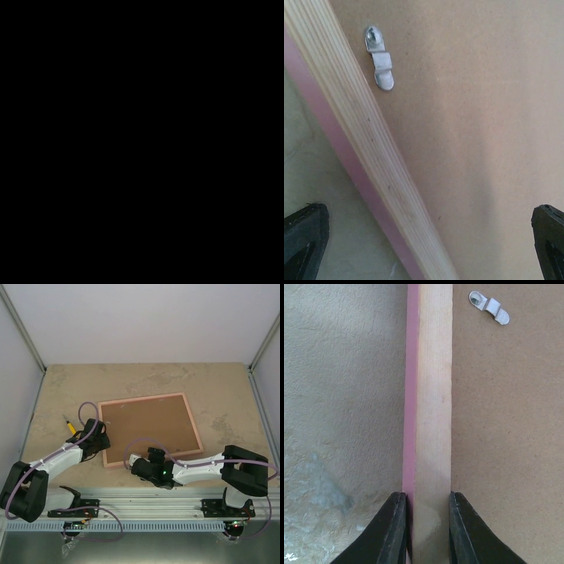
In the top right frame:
### What movement along the gripper's own three axes takes its tips to the small metal turn clip located at (379, 58)?
left 2.5cm, up 5.8cm, forward 4.4cm

